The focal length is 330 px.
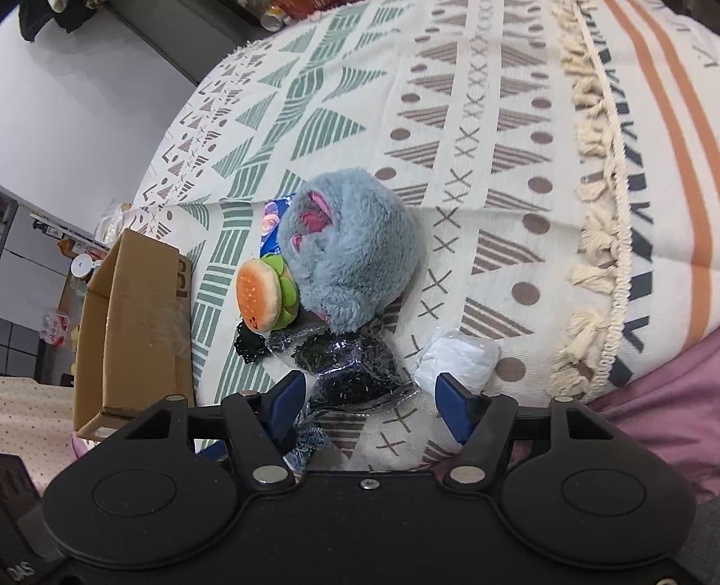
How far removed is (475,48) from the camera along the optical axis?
26.2 centimetres

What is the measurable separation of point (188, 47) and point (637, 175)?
170.7 centimetres

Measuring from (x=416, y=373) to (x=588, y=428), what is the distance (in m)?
0.11

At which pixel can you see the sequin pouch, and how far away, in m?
(355, 365), 0.197 m

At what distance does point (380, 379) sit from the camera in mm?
194

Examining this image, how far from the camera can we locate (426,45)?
285mm

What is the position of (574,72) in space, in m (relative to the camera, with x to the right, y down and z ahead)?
(0.189, -0.207, 0.216)

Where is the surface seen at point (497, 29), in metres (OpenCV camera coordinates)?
(0.139, -0.289, 0.260)

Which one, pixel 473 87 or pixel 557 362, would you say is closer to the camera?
pixel 557 362

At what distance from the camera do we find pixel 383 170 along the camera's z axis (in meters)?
0.26

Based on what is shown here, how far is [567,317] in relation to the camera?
0.17 m

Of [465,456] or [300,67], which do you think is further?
[300,67]

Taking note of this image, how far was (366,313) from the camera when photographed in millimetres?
198

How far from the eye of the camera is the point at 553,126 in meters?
0.21

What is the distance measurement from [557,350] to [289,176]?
0.27 metres

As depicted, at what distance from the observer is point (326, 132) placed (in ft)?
0.97

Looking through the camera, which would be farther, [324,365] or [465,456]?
[324,365]

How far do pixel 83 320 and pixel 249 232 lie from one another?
0.27m
